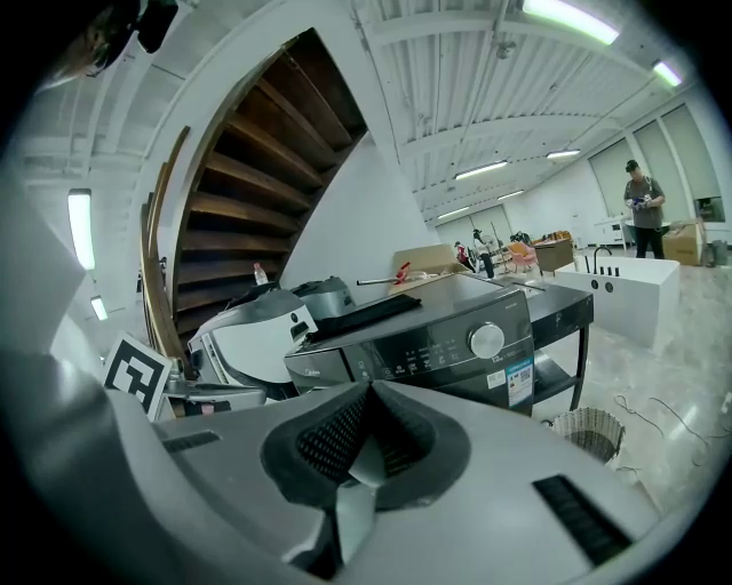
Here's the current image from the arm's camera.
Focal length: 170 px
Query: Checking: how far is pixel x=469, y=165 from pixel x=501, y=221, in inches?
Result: Estimated: 100.5 in.
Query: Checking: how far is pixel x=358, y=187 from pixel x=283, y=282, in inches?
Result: Estimated: 61.1 in.
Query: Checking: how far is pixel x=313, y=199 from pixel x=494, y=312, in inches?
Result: Estimated: 89.0 in.
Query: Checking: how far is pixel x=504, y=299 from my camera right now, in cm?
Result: 29.8 cm, roughly.
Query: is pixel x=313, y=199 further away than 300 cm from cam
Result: No
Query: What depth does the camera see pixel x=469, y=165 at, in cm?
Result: Looks like 322.6 cm.
